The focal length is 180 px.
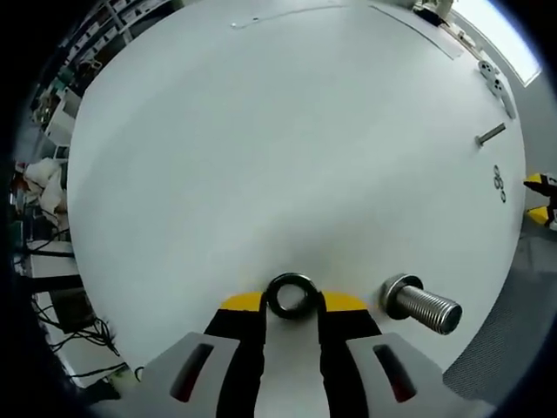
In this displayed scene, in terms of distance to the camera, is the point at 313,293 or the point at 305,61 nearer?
the point at 313,293

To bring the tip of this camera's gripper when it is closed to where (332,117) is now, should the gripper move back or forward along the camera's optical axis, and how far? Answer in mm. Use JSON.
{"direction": "forward", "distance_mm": 20}

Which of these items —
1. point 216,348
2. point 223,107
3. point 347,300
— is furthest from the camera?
point 223,107

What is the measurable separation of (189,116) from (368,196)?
186mm

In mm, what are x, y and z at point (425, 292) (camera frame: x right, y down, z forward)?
(85, 50, 84)

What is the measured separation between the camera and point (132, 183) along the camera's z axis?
5.59 inches

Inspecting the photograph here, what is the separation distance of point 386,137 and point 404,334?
7.19 inches

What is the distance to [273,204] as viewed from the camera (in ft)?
0.443

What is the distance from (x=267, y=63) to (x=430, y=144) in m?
0.198

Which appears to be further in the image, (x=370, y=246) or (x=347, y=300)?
(x=370, y=246)

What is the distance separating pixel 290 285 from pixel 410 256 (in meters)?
0.101

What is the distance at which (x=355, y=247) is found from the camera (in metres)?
0.129

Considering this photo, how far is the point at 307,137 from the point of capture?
0.142 meters

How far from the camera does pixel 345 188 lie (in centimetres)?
13.5

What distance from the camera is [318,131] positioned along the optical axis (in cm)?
14.3

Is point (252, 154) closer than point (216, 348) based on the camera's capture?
No

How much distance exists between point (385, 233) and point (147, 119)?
0.280m

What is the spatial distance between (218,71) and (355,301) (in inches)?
10.02

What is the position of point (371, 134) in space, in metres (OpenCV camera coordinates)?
(0.073, -0.068, 0.142)

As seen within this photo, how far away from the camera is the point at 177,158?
143 millimetres

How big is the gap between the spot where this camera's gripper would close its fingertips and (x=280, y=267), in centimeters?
1.2

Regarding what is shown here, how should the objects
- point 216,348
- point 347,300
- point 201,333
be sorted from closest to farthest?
point 216,348 → point 347,300 → point 201,333

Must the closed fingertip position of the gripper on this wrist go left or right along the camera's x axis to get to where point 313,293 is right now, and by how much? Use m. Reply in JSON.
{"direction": "right", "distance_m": 0.020}

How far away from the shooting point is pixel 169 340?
0.119m

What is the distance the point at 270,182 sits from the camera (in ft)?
0.450

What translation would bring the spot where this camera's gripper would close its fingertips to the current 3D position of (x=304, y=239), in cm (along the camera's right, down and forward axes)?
(1.3, -3.1, 0.7)

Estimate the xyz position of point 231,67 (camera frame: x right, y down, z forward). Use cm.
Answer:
(-6.7, -16.9, 15.9)
